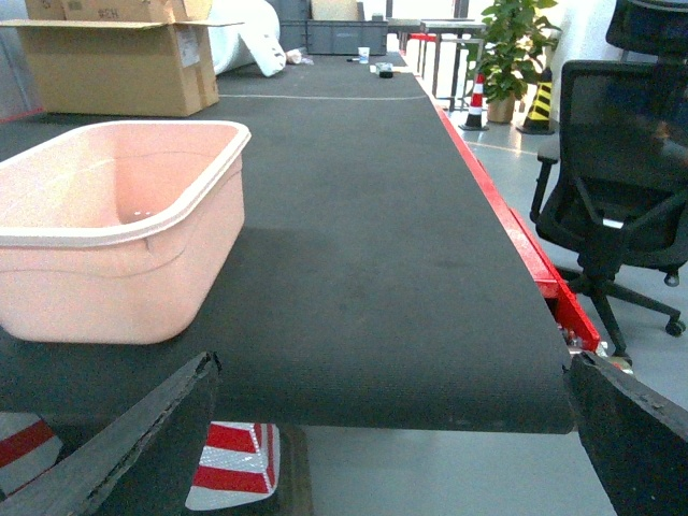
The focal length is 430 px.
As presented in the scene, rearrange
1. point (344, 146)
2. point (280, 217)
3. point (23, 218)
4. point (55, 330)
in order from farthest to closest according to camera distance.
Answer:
point (344, 146) → point (280, 217) → point (23, 218) → point (55, 330)

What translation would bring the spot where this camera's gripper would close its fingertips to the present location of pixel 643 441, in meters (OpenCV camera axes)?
(0.043, 0.007, -0.025)

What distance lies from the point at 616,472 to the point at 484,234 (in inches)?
23.46

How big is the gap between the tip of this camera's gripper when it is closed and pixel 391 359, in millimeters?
342

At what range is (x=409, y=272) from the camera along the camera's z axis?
563mm

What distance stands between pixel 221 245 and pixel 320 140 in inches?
25.64

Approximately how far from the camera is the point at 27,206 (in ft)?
1.595

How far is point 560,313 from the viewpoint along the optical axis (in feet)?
1.764

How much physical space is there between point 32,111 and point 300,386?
1486mm

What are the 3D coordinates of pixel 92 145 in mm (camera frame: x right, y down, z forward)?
(-346, -169, 585)

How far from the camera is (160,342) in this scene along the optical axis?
44.5 centimetres

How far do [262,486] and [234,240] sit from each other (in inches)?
26.82

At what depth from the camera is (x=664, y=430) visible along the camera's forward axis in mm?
72

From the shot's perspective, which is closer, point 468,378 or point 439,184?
point 468,378

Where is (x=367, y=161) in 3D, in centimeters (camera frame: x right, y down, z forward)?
(4.0, -23.9, 95.6)

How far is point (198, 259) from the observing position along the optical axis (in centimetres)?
44.0

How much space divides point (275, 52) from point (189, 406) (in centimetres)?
231.5

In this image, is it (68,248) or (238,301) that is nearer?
(68,248)

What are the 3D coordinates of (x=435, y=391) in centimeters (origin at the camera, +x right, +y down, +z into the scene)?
(8.3, 11.7, 41.6)

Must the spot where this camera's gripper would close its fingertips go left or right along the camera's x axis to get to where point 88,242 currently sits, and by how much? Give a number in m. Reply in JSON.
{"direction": "left", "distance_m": 0.207}

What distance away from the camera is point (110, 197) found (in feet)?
2.049

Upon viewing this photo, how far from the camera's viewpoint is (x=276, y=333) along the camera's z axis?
459 mm

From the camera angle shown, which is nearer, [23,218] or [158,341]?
[158,341]

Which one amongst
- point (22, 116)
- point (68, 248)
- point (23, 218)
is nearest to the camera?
point (68, 248)

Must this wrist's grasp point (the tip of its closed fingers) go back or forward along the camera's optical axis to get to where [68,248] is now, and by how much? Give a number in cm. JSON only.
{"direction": "forward", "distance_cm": 24.3}

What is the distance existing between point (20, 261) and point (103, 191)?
0.936 ft

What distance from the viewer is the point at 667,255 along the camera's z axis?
138.5 cm
